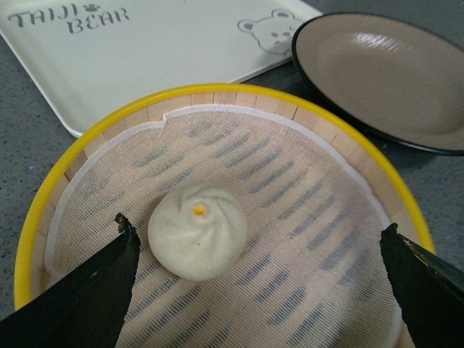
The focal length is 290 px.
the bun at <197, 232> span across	2.1 inches.
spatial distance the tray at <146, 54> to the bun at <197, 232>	10.4 inches.
